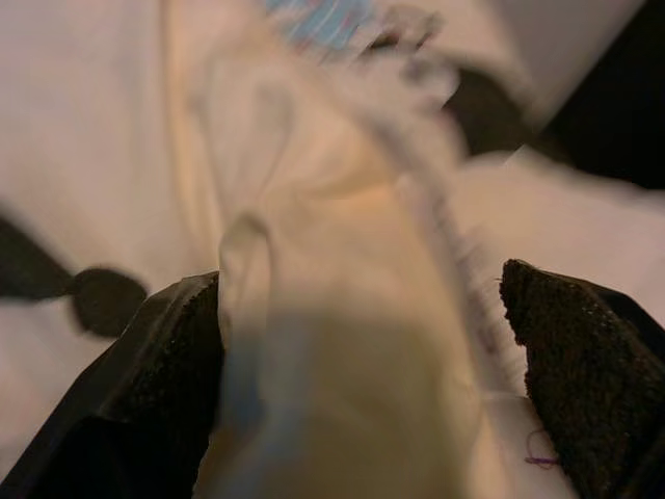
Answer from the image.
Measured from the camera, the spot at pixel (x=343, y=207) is 0.09 m away.
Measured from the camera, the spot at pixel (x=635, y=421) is 0.06 m away.
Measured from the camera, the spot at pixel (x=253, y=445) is 0.07 m away.
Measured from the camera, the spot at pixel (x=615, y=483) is 0.07 m away.
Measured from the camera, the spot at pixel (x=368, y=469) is 0.07 m away.
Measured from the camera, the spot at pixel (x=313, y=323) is 0.08 m away.
